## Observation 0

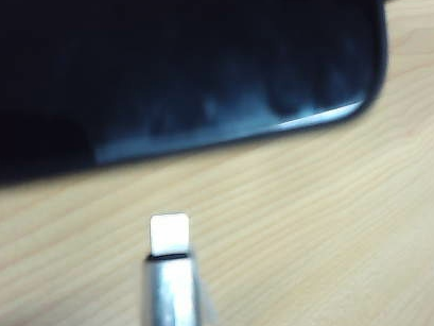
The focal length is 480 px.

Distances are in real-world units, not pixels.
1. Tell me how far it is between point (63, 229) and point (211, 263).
About 58 mm.
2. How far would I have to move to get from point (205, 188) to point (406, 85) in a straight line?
About 209 mm.
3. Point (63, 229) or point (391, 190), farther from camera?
Point (391, 190).
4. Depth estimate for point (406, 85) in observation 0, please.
About 337 mm.
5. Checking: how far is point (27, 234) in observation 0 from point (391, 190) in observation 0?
About 206 mm.
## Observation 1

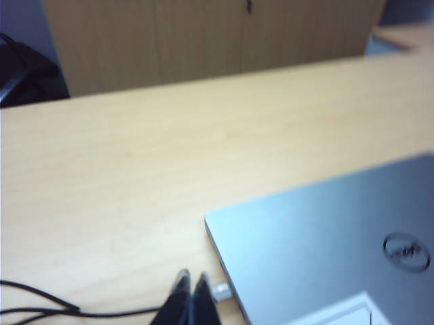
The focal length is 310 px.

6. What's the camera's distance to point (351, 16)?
About 2027 mm.
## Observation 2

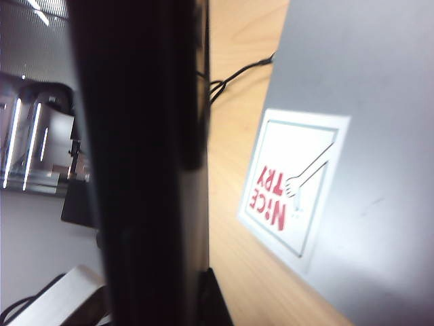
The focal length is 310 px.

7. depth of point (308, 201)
About 182 mm.
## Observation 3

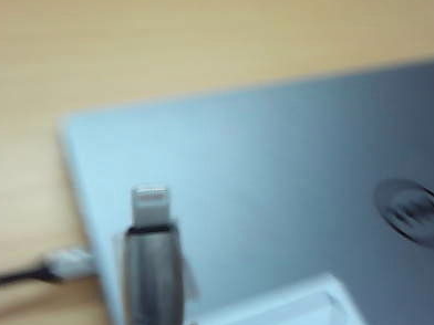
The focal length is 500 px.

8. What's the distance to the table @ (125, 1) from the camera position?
About 391 mm.
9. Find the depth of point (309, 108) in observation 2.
About 196 mm.
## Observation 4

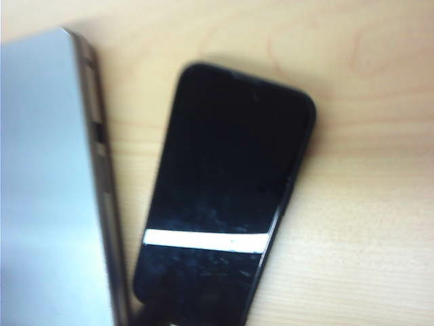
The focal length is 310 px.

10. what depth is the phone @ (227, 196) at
About 178 mm.
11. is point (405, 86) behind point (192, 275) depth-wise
No.
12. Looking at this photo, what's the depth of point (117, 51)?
About 206 mm.
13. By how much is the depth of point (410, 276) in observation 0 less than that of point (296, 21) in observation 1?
1656 mm.
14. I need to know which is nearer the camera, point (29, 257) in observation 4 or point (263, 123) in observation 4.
Point (263, 123) in observation 4.
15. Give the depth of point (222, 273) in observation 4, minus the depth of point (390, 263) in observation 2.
58 mm.
